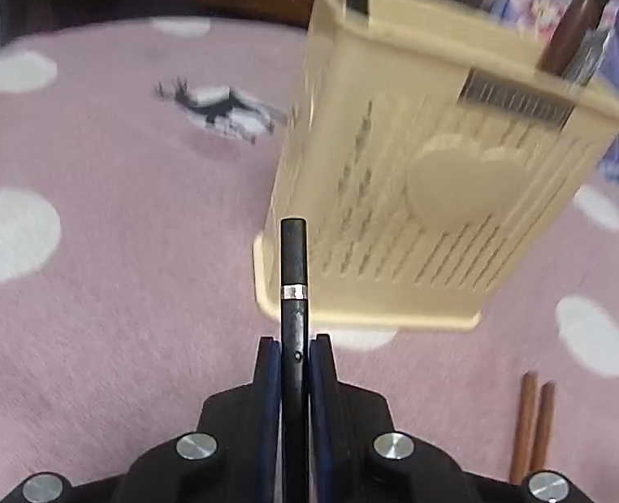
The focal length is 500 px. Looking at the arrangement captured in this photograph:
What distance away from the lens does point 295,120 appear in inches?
8.42

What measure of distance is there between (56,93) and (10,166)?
9.8 cm

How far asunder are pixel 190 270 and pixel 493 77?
176 millimetres

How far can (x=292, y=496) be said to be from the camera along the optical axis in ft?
0.373

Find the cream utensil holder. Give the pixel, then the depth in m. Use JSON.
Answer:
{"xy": [425, 199], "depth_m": 0.203}

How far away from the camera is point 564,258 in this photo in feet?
1.202

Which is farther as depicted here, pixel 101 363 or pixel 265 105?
pixel 265 105

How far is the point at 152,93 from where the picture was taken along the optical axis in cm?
37.4

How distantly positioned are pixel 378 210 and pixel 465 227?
4.5cm

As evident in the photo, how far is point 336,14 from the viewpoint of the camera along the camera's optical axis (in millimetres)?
151

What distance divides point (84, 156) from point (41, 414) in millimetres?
182

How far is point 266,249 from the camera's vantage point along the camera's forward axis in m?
0.264

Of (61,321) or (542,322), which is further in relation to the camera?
(542,322)

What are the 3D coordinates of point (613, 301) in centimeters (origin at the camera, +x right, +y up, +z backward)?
(24.2, -4.2, -34.3)

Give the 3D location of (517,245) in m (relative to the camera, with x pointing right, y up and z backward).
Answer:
(0.105, 0.002, -0.237)

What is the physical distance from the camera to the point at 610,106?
0.574 feet

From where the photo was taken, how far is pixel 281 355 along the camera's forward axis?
11.9 cm

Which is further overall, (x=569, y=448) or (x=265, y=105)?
(x=265, y=105)

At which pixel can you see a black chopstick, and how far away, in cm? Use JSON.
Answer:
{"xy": [292, 264], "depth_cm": 14.3}
